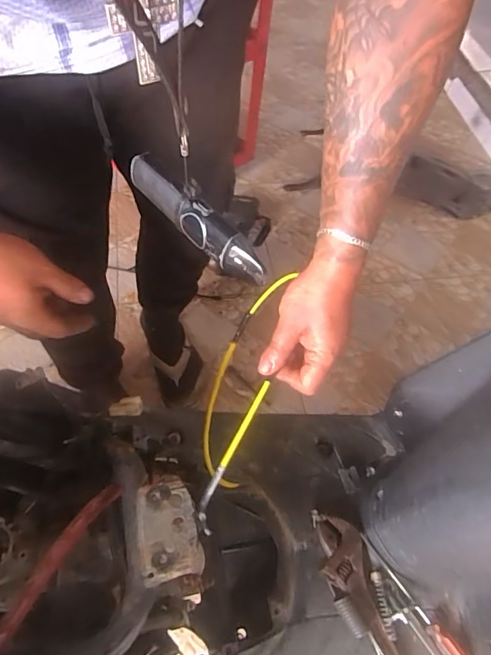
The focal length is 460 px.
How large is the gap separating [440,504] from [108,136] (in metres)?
0.55

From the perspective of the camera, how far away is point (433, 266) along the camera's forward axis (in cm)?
126.5

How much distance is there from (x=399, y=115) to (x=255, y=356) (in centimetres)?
75.9

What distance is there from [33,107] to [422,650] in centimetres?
77.6

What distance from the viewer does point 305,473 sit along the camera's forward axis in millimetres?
713

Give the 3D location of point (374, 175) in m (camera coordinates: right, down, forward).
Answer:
(0.102, -0.122, 0.376)

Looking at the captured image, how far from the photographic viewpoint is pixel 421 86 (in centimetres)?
33.8

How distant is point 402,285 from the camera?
4.059 feet

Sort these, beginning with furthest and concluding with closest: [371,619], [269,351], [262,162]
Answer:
[262,162], [371,619], [269,351]

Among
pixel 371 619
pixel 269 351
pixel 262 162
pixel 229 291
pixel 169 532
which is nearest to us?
pixel 169 532

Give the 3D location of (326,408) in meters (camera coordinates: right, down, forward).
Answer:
(0.173, 0.174, 1.013)

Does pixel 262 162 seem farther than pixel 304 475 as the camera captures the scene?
Yes

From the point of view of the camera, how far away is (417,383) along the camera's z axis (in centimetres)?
67.9

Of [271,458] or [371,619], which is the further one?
[271,458]

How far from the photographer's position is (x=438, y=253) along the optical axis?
128.9 centimetres

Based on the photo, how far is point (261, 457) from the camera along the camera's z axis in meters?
0.70

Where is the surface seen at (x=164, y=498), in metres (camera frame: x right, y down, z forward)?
(-0.071, 0.148, 0.400)

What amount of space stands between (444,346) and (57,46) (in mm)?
1005

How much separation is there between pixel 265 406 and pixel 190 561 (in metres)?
0.64

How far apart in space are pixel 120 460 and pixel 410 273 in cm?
101.9

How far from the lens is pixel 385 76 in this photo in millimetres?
334

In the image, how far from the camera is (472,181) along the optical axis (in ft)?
4.64

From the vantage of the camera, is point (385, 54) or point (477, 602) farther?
point (477, 602)
